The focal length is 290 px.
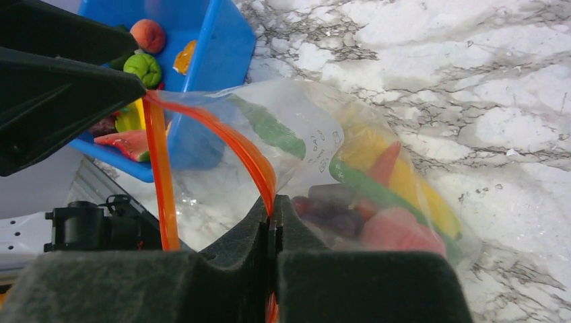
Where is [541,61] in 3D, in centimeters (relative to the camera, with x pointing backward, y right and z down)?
(-29.6, 26.0, -10.5)

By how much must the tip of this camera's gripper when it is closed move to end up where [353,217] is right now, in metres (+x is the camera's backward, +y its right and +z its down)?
(-0.118, 0.067, 0.031)

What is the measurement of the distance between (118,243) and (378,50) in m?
0.517

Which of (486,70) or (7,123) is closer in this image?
(7,123)

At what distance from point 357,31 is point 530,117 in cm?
23.2

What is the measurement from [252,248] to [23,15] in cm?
21.5

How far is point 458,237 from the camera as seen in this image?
0.289 m

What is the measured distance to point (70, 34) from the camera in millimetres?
194

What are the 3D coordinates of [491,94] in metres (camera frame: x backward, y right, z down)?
(-0.312, 0.220, -0.075)

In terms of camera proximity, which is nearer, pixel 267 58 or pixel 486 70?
pixel 486 70

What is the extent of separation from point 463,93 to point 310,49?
220mm

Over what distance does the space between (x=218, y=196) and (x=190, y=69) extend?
204mm

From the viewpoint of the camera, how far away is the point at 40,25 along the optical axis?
184 mm

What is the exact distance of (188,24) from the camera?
55.4cm

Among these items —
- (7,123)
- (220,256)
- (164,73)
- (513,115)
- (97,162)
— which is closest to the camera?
(220,256)

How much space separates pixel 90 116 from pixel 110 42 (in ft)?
0.239

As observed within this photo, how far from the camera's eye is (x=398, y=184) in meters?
0.297

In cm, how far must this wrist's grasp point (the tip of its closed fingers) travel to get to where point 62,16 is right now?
18.2

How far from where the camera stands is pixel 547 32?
29.8 centimetres

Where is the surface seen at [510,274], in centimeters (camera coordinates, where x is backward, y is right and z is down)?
(-27.9, 21.6, 10.7)

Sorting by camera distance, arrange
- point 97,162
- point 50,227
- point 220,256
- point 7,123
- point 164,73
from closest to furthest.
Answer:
point 220,256 → point 7,123 → point 50,227 → point 164,73 → point 97,162

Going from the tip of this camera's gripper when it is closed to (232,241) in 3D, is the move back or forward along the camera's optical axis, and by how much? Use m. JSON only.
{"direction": "back", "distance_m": 0.064}

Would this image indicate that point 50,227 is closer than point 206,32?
No

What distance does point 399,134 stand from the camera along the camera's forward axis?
352 mm

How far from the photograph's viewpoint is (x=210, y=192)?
19.12 inches

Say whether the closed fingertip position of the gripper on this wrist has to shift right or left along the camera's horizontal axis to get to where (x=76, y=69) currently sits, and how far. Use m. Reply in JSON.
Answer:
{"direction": "left", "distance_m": 0.102}

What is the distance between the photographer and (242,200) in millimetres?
451
